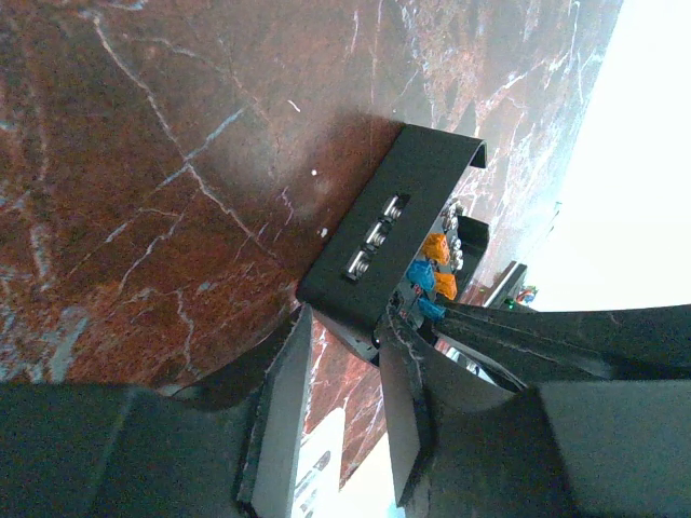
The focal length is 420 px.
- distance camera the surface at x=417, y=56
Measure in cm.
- Looks like 16 centimetres.
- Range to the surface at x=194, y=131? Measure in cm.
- Close to 9 centimetres.
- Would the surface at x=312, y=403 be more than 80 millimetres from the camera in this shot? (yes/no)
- Yes
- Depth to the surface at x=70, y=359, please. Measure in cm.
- The surface at x=70, y=359 sits about 9 centimetres away.
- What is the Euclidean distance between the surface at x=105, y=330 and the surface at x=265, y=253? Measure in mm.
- 49 millimetres
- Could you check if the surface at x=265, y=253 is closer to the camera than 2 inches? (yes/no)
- No
